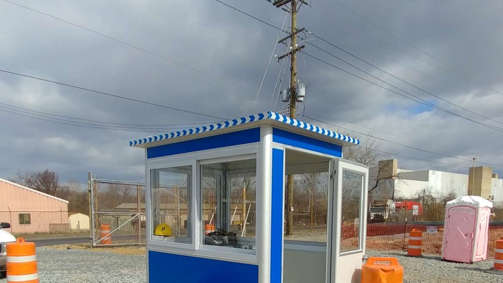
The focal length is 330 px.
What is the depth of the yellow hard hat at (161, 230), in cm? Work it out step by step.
Edge pixels: (154, 230), (172, 230)
Real span ≈ 27.7 cm
Apparent span = 172 - 154 = 18 px
Distance from the camera = focal length × real span / apparent span = 330 × 27.7 / 18 = 507.8 cm
